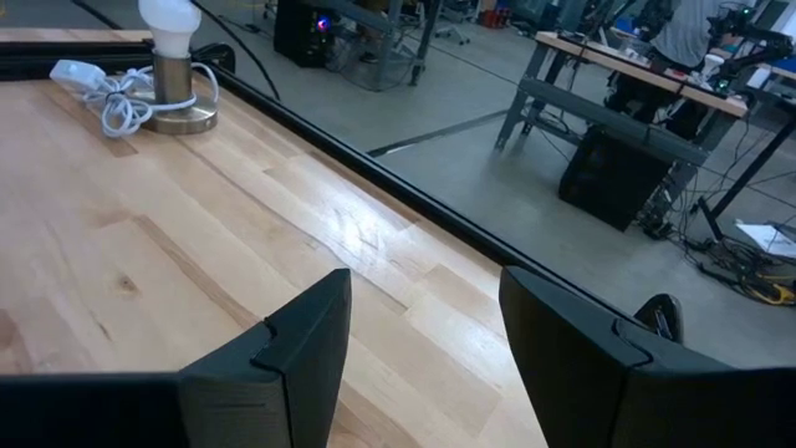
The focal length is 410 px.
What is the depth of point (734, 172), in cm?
337.1
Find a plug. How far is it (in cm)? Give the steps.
Position in the image: (78, 75)
Endpoints: (52, 70), (103, 82)
Size in pixels = √((103 - 52)² + (82 - 70)²) = 52 px
True size ≈ 5.8 cm
Depth = focal length × true size / size in pixels = 410 × 5.8 / 52 = 45.7 cm
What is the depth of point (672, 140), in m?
2.251
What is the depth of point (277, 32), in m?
3.366
